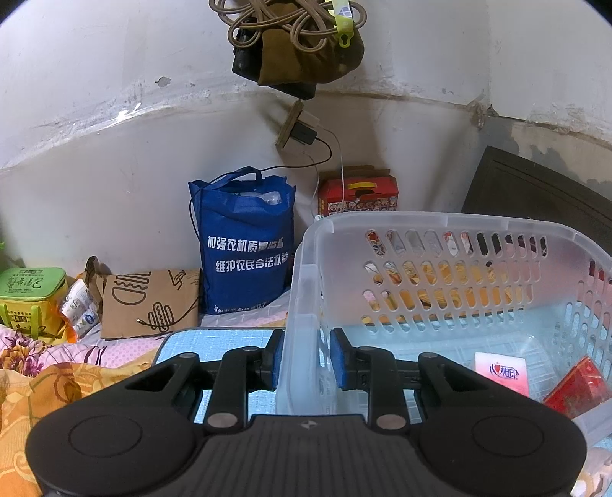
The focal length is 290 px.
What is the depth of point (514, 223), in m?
0.20
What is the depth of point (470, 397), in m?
0.06
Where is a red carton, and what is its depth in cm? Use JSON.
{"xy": [359, 195], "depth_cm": 85.7}
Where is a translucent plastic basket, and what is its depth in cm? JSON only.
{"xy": [451, 226], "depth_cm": 21.0}
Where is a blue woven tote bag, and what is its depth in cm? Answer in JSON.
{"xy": [244, 244], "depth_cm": 68.8}
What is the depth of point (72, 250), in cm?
64.6
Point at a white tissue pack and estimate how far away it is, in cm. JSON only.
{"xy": [502, 371], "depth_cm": 18.1}
